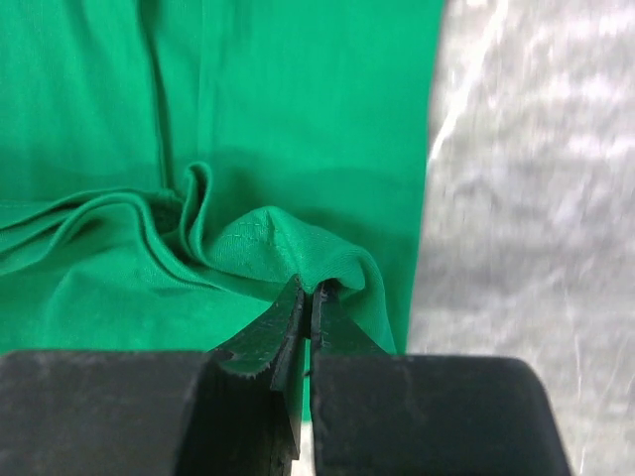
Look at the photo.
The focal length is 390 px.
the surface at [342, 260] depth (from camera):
0.143 m
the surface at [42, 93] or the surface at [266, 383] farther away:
the surface at [42, 93]
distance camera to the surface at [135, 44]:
0.176 m
